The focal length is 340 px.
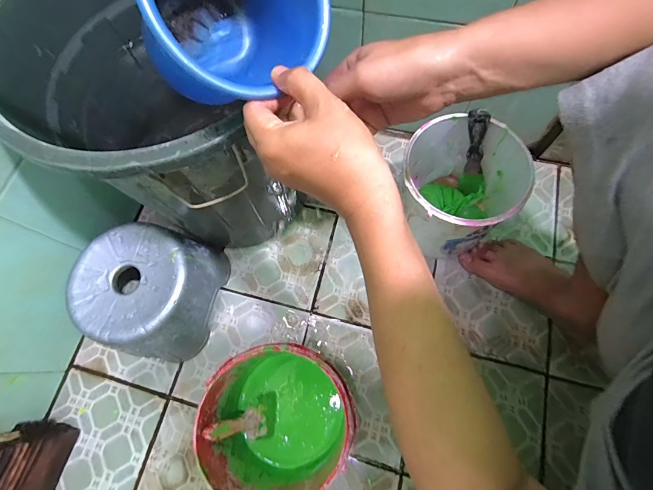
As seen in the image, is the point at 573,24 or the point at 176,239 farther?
the point at 176,239

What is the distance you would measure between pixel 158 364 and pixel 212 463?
10.13 inches

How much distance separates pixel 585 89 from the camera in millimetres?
288

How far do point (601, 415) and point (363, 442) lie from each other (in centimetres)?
32.9

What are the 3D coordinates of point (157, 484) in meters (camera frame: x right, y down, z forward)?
(-0.272, 0.386, 0.558)

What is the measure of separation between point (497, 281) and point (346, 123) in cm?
49.0

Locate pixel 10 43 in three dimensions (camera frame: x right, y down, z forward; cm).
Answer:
(-37.7, -24.1, 40.1)

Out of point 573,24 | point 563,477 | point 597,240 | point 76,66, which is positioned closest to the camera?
point 573,24

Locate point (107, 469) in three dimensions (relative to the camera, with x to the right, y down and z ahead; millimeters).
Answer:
(-361, 370, 570)

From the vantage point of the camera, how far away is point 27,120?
0.379 m

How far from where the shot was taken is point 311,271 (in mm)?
654

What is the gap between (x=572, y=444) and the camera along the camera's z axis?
553 mm

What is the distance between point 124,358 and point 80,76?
1.535 feet

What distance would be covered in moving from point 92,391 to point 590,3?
82.7 cm

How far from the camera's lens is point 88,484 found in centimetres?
56.1

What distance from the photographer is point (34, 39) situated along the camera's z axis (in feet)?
1.403

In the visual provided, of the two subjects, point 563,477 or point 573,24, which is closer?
point 573,24

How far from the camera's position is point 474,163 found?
576 millimetres

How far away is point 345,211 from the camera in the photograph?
0.805 feet

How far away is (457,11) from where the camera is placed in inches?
18.53

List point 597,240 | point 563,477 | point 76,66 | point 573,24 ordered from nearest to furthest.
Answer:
point 573,24, point 597,240, point 76,66, point 563,477

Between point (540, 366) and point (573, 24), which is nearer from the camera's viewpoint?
point (573, 24)

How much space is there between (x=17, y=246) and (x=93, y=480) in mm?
395
